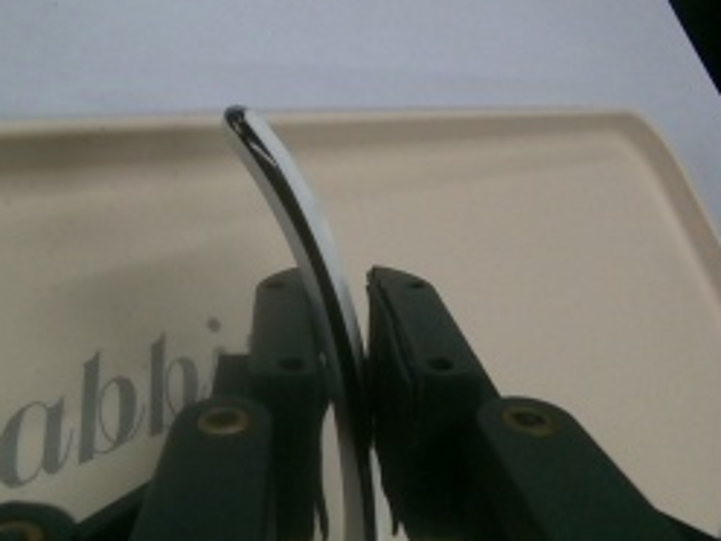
I'm trying to figure out if the spot at (577, 370) or the spot at (100, 295) is closer to the camera. Which?
(A) the spot at (100, 295) (B) the spot at (577, 370)
A
What is the distance between the camera and the spot at (332, 522)?
(A) 5.9 cm (B) 11.0 cm
B
Straight-line distance, the spot at (501, 522) to the spot at (100, 295)?
(A) 15.5 cm (B) 7.7 cm
B
The spot at (690, 373) is it farther from camera than the spot at (24, 56)?
(A) No (B) Yes
B
